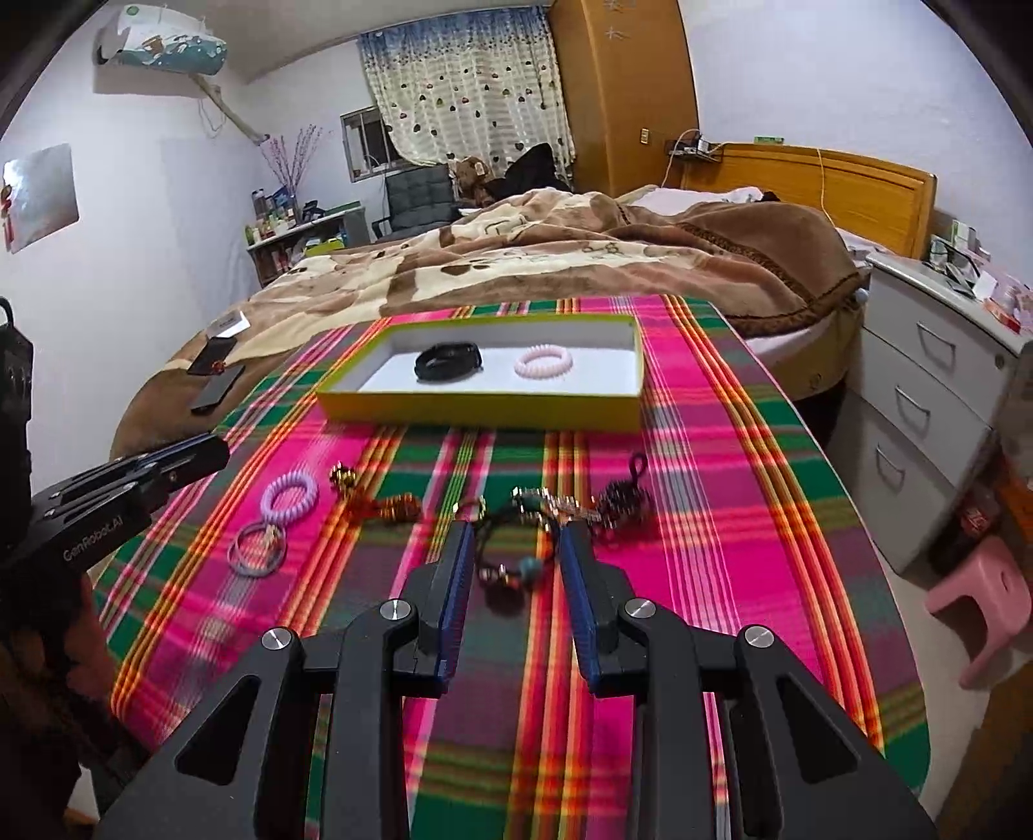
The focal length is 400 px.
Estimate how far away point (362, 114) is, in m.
1.93
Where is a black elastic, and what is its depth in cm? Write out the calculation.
Pixel: (446, 362)
Edges: (415, 365), (481, 359)
Span in pixels = √((481 - 415)² + (365 - 359)²) = 66 px
Actual span ≈ 6.5 cm
Distance from the camera = focal length · actual span / span in pixels = 400 · 6.5 / 66 = 39.4 cm
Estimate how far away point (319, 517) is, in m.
0.25
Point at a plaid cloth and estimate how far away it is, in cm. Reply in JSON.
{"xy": [758, 535], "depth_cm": 19.1}
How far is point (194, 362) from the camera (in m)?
0.68
